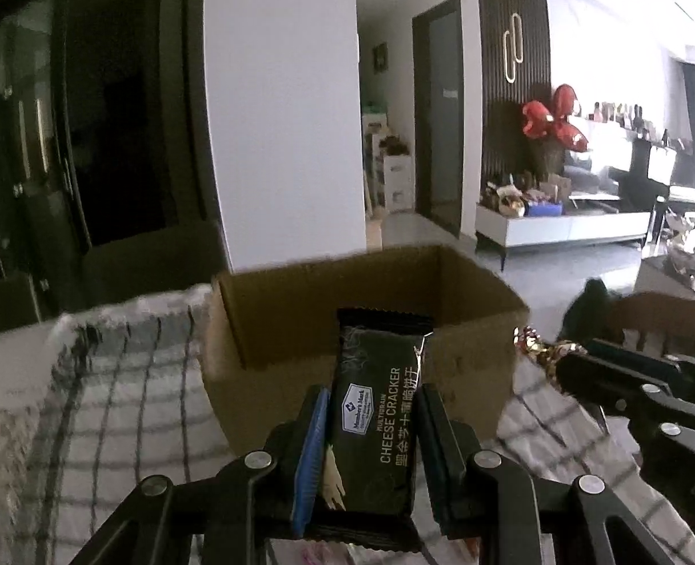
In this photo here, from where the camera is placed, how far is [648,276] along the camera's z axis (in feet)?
4.497

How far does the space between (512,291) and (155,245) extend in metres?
0.699

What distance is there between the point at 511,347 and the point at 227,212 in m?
1.299

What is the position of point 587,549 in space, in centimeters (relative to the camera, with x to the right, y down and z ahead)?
(4.5, 5.1, 4.1)

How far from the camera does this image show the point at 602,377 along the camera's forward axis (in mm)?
113

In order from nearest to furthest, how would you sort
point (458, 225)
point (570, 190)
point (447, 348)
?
point (447, 348) → point (570, 190) → point (458, 225)

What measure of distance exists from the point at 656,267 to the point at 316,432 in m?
2.069

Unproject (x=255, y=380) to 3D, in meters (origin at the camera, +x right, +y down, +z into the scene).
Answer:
(-0.054, 0.057, 0.196)

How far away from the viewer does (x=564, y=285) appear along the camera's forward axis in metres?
2.037

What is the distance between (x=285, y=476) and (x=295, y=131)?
1375mm

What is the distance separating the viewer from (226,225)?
1359 mm

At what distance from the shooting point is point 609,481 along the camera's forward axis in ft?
0.718

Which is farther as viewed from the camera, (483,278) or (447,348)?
(483,278)

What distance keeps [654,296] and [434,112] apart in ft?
10.251

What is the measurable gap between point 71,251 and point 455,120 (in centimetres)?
287.9

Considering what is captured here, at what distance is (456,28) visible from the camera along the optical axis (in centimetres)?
224.6

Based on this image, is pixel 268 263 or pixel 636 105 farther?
pixel 636 105

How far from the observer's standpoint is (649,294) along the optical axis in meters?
0.382

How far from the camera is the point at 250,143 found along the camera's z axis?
1.251 meters

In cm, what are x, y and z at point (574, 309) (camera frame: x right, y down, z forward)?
(33.4, 3.5, 44.1)

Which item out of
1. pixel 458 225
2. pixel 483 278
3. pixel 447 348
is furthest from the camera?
pixel 458 225

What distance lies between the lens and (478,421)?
0.893 feet

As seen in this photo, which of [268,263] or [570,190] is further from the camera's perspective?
[570,190]
